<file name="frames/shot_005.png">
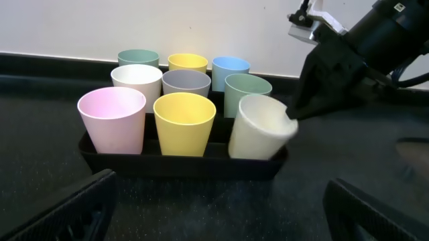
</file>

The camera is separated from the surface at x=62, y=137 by 32.2cm.
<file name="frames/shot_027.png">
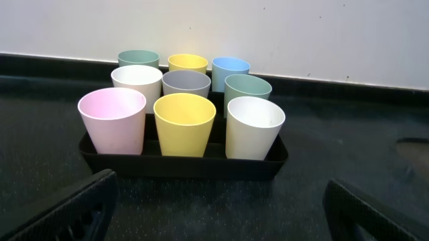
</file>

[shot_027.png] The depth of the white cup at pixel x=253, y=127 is 24.4cm.
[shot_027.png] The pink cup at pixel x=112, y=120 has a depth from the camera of 23.1cm.
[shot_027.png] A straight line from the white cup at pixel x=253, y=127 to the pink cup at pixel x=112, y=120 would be 15.3cm long.
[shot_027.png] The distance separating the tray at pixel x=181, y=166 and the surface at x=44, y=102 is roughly 30.7cm.
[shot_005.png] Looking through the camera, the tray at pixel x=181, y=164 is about 26.4cm away.
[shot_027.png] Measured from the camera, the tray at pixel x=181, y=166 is 26.6cm away.
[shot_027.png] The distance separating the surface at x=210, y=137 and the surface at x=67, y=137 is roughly 21.6cm.
